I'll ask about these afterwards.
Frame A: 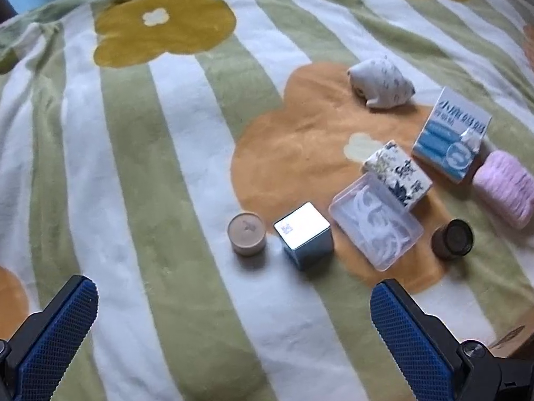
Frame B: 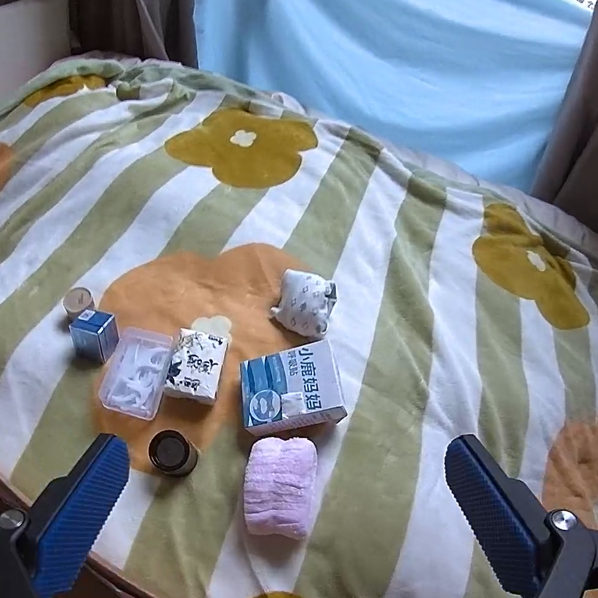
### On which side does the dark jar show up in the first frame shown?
right

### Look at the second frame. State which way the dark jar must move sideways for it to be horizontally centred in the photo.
right

